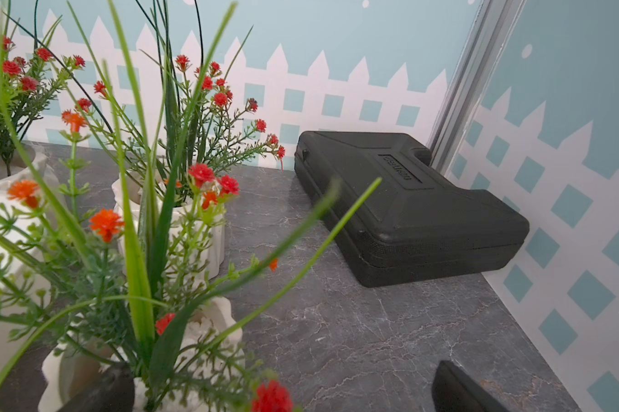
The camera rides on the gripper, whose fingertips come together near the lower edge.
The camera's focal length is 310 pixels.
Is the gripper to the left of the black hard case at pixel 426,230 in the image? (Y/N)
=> Y.
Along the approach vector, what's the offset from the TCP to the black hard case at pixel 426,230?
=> 7.1 inches.
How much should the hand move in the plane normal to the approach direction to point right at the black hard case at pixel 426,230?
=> 5.0 inches right; 1.9 inches down.
